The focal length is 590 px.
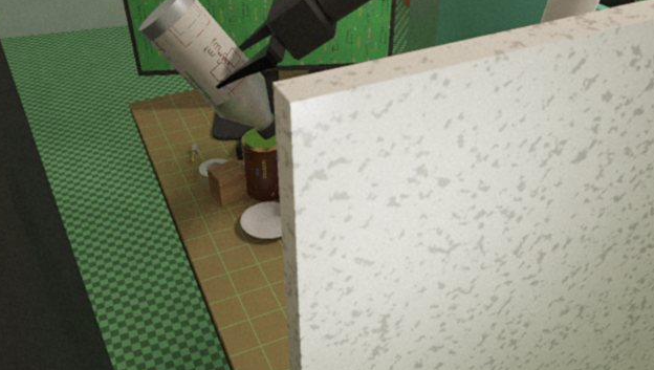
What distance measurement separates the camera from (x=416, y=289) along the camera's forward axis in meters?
0.338

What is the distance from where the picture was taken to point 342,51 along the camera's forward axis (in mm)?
1137

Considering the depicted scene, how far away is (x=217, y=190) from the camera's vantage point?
971 mm

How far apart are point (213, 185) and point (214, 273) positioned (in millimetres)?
179

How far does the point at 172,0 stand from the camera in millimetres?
602

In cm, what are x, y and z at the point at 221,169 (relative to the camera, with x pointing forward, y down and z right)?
(97.5, -2.6, -17.7)

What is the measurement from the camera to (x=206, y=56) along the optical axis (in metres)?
0.612

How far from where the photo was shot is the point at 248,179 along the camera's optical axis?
3.197ft

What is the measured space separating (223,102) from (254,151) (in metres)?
0.290

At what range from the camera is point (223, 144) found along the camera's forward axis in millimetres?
1140

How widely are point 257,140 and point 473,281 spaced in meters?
0.633

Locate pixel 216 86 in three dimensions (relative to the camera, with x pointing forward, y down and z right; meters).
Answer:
(0.627, -0.106, -0.120)

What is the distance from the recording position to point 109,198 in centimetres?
253.5

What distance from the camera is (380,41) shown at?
112.9 cm

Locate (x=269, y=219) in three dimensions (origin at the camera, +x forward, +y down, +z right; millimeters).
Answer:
(950, 56, -93)
